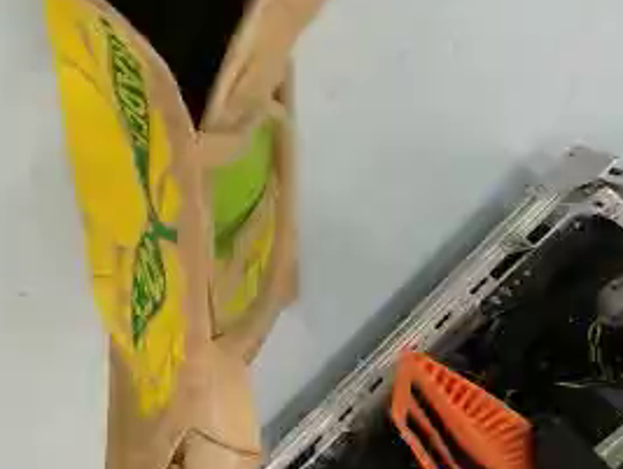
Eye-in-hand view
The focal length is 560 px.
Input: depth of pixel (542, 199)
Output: 0.629 metres
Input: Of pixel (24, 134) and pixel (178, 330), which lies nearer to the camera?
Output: Pixel (178, 330)
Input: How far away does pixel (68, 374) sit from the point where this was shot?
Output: 0.649 metres
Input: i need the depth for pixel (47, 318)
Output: 0.615 metres
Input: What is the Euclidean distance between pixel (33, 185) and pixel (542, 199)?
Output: 0.524 metres
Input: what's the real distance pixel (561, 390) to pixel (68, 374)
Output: 0.537 metres
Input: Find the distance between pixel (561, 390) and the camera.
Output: 0.619 metres
